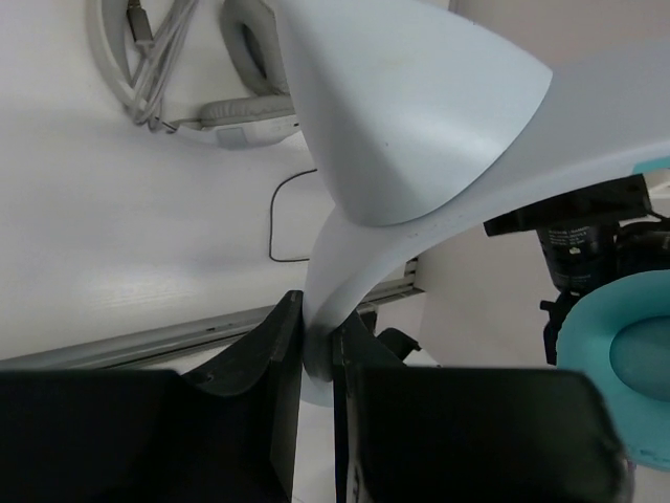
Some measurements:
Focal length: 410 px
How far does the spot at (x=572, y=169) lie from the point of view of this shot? ~7.5 cm
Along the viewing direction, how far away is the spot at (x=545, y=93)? ~8.4 cm
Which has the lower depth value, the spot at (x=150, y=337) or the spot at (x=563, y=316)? the spot at (x=563, y=316)
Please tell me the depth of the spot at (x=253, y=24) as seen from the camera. ~40.4 cm
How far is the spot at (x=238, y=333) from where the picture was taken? ~57.8 cm
